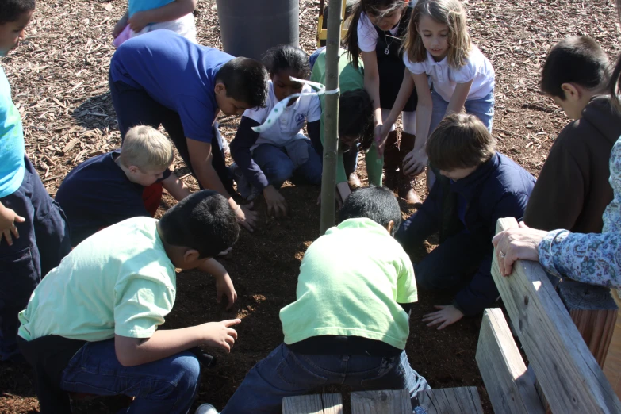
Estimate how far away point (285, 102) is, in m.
2.512
